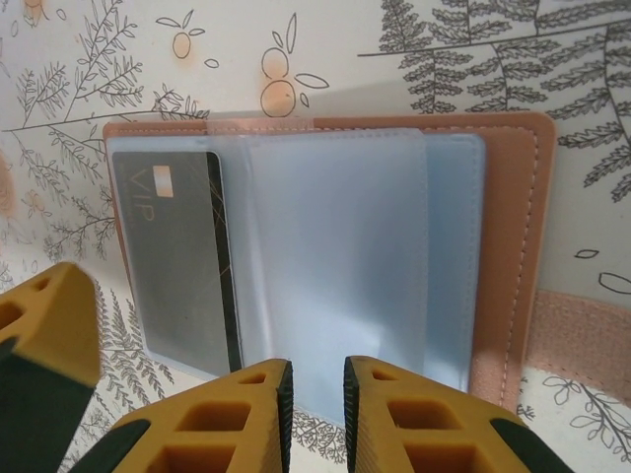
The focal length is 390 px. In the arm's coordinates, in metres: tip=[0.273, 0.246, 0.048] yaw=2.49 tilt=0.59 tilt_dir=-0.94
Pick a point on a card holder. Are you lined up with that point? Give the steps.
Card holder: pixel (508, 246)
Going straight down, the gripper lands at: (369, 325)
Offset right in the picture ≈ 0.033 m
Offset up in the picture ≈ 0.029 m
Picture right, in the arm's axes = (cos(yaw), sin(yaw)) = (cos(2.49), sin(2.49)) = (-0.795, 0.606)
Picture up, in the arm's axes = (-sin(yaw), cos(yaw)) = (-0.606, -0.795)
Move = offset right × picture right + offset up × picture up = 0.033 × (-0.795, 0.606) + 0.029 × (-0.606, -0.795) = (-0.044, -0.003) m
New position = tip + move = (0.273, 0.246) + (-0.044, -0.003) = (0.229, 0.243) m
Distance to move = √((-0.044)² + (-0.003)²) = 0.044 m
Lined up (within 0.02 m)? 0.044 ≥ 0.02, so no
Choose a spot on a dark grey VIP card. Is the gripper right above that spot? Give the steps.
Dark grey VIP card: pixel (173, 256)
Going straight down, the gripper lands at: (369, 325)
Offset right in the picture ≈ -0.080 m
Offset up in the picture ≈ 0.009 m
Picture right, in the arm's axes = (cos(yaw), sin(yaw)) = (cos(2.49), sin(2.49)) = (-0.795, 0.606)
Picture up, in the arm's axes = (-sin(yaw), cos(yaw)) = (-0.606, -0.795)
Move = offset right × picture right + offset up × picture up = -0.080 × (-0.795, 0.606) + 0.009 × (-0.606, -0.795) = (0.058, -0.056) m
New position = tip + move = (0.273, 0.246) + (0.058, -0.056) = (0.331, 0.190) m
Distance to move = √(0.058² + (-0.056)²) = 0.081 m
Lined up (within 0.02 m)? 0.081 ≥ 0.02, so no
